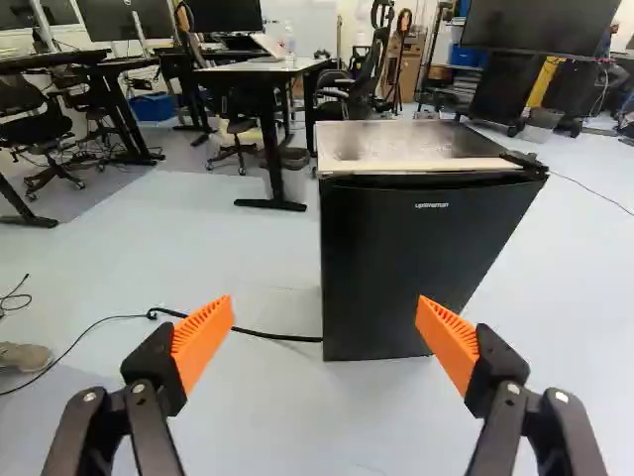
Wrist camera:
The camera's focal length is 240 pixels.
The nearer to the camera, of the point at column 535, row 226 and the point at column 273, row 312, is the point at column 273, row 312.
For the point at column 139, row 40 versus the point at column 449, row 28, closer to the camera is the point at column 139, row 40.
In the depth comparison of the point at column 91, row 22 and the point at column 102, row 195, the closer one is the point at column 91, row 22.
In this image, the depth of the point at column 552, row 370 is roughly 0.9m.
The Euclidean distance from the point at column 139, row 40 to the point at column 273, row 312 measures 2.5m.
